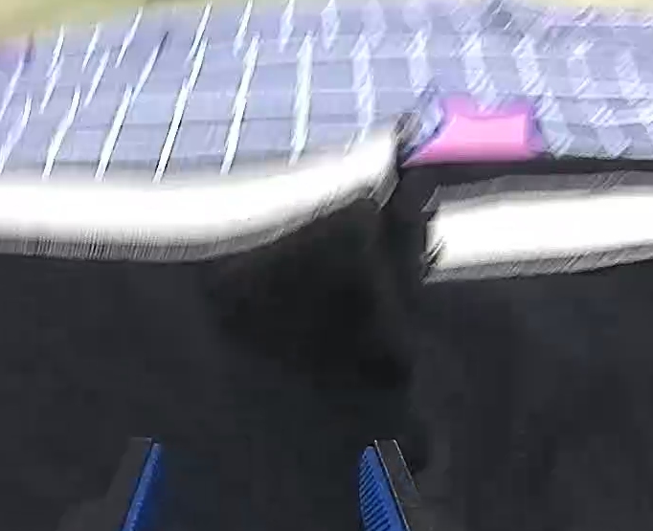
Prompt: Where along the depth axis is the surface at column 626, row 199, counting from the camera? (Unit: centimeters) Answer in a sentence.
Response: The surface at column 626, row 199 sits about 25.8 cm away.

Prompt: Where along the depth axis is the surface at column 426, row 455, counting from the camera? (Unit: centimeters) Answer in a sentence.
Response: The surface at column 426, row 455 sits about 17.8 cm away.

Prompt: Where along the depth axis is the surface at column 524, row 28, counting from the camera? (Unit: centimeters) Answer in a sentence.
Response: The surface at column 524, row 28 sits about 50.3 cm away.

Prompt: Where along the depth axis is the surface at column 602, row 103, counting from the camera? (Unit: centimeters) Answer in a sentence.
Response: The surface at column 602, row 103 sits about 38.0 cm away.

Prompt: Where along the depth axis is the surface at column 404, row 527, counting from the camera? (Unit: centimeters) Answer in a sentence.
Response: The surface at column 404, row 527 sits about 8.8 cm away.

